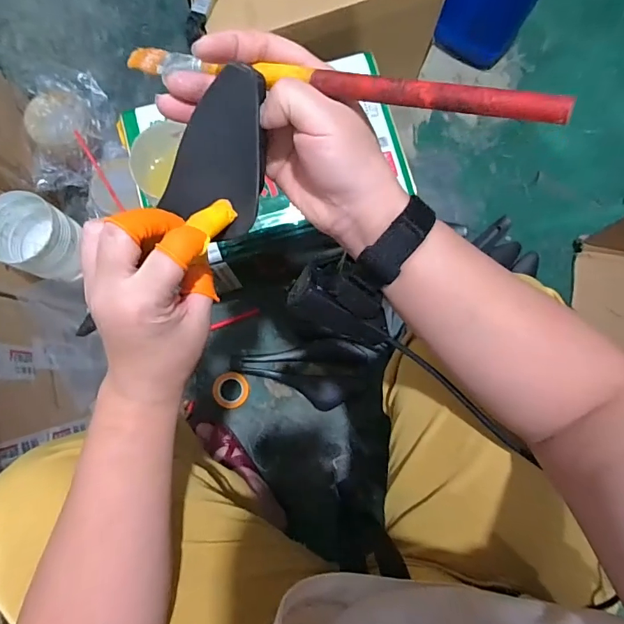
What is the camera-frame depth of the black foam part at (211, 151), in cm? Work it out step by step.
Opposite edges: (244, 64), (187, 219)
True size across the line of sight ~ 10.0 cm
Apparent size = sqrt((244 - 187)**2 + (219 - 64)**2) = 165 px
Focal length ~ 430 px
Depth = focal length * true size / apparent size = 430 * 10.0 / 165 = 26.1 cm
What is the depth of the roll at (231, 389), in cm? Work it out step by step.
Opposite edges: (230, 371), (230, 409)
True size across the line of sight ~ 6.7 cm
Apparent size = 409 - 371 = 38 px
Depth = focal length * true size / apparent size = 430 * 6.7 / 38 = 75.8 cm
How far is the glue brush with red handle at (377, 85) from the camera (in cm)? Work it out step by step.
Opposite edges: (129, 60), (573, 111)
True size across the line of sight ~ 25.7 cm
Apparent size = sqrt((573 - 129)**2 + (111 - 60)**2) = 447 px
Depth = focal length * true size / apparent size = 430 * 25.7 / 447 = 24.7 cm
